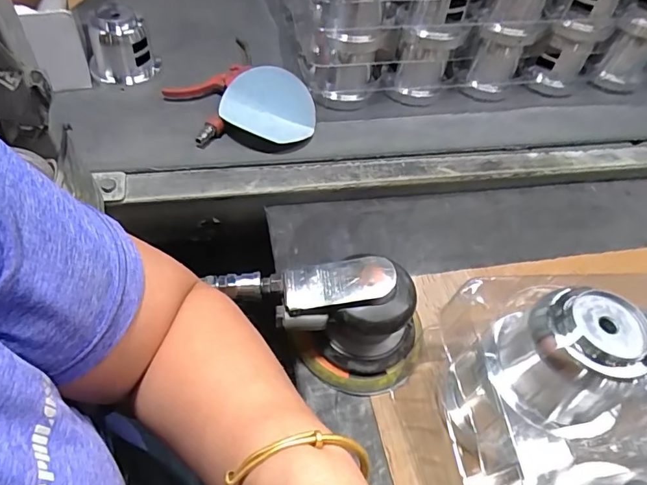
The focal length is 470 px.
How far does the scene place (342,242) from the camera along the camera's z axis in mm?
508

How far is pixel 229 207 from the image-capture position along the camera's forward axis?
0.516m

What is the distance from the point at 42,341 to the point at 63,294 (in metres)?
0.022

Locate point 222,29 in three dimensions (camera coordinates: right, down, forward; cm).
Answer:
(-16.8, -35.3, 76.4)

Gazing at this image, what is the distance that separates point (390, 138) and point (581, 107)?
11.30 inches

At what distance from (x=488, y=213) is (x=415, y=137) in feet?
0.437

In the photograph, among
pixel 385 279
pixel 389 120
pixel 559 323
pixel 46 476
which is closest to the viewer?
pixel 46 476

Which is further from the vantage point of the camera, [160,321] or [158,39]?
[158,39]

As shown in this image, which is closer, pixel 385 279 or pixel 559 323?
pixel 559 323

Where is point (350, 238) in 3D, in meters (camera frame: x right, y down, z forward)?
(0.029, -0.004, 0.512)

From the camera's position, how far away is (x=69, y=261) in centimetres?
19.4

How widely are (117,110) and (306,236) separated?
0.301 meters

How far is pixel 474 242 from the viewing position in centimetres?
52.9

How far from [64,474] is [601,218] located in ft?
1.967

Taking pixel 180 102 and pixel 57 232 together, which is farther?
pixel 180 102

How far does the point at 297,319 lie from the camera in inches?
14.46

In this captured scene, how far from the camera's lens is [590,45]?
637mm

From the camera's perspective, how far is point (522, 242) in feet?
1.789

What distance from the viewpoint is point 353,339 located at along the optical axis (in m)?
0.398

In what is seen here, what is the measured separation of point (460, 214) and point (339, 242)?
0.149m

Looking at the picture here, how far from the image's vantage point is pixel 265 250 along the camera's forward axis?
0.574m

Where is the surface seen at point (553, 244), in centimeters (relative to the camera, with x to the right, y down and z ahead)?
(25.8, 0.2, 54.9)

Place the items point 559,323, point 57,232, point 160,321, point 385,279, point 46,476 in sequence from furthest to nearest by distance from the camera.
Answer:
point 385,279
point 559,323
point 160,321
point 57,232
point 46,476
